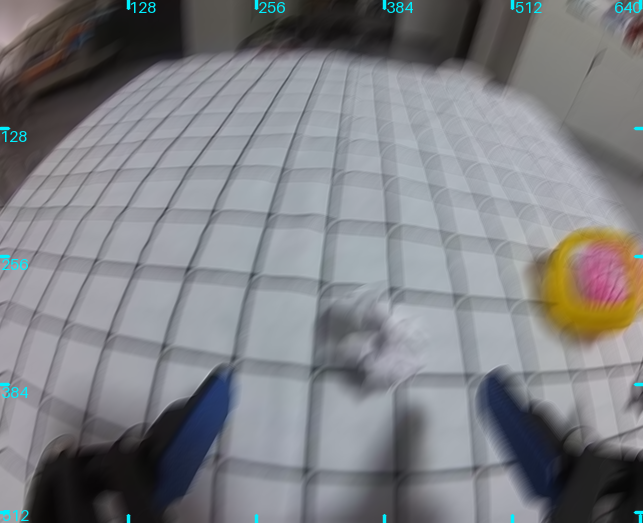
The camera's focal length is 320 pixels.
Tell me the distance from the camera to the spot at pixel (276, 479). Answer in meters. The range from the camera to the spot at pixel (276, 479) is 0.108 m.
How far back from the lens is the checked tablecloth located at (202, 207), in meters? The camera's distance to the checked tablecloth located at (202, 207) comes out to 0.204 m.
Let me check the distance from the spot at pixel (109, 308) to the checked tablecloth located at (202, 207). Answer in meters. Measured in 3D, the distance from the spot at pixel (109, 308) to the checked tablecloth located at (202, 207) is 0.091 m.
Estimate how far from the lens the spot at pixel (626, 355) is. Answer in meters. The spot at pixel (626, 355) appears at a camera distance of 0.139 m.
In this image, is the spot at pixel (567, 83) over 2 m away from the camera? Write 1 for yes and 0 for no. 0
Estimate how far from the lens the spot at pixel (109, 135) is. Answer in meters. The camera sees the spot at pixel (109, 135) at a depth of 0.281 m.
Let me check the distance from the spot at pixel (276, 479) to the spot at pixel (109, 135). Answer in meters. In the real scene, the spot at pixel (276, 479) and the spot at pixel (109, 135) are separated by 0.367 m, point to point.
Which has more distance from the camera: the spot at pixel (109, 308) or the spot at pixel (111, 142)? Between the spot at pixel (111, 142) and the spot at pixel (109, 308), the more distant from the lens is the spot at pixel (111, 142).
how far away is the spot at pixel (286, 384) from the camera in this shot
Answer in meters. In camera coordinates, the spot at pixel (286, 384) has a depth of 0.135 m.
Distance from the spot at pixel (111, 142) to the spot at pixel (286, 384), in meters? The Euclidean distance from the spot at pixel (286, 384) to the spot at pixel (111, 142) measures 0.310 m.
